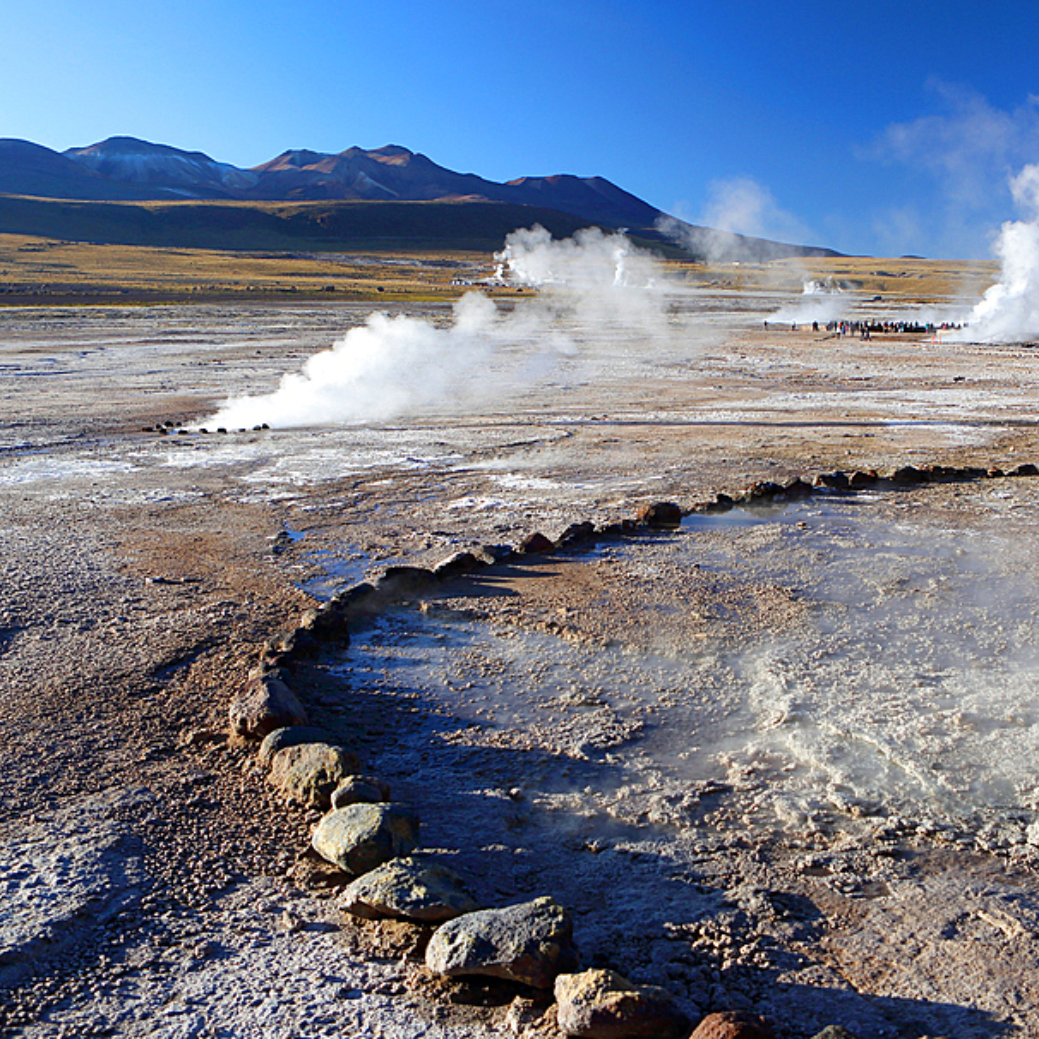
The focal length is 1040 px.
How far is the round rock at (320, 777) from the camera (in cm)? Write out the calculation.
Endpoints: (269, 772), (362, 773)
Physical size ≈ 37.7 cm
Size in the image = √((362 − 269)² + (773 − 772)²) = 93 px
Distance = focal length × physical size ÷ size in the image = 1040 × 37.7 ÷ 93 = 421.6 cm
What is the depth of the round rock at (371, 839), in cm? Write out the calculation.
Endpoints: (319, 854), (414, 813)
Physical size ≈ 36.4 cm
Size in the image = √((414 − 319)² + (854 − 813)²) = 103 px
Distance = focal length × physical size ÷ size in the image = 1040 × 36.4 ÷ 103 = 367.5 cm
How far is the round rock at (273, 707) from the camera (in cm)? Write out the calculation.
Endpoints: (229, 723), (300, 701)
Physical size ≈ 33.6 cm
Size in the image = √((300 − 229)² + (723 − 701)²) = 74 px
Distance = focal length × physical size ÷ size in the image = 1040 × 33.6 ÷ 74 = 472.2 cm
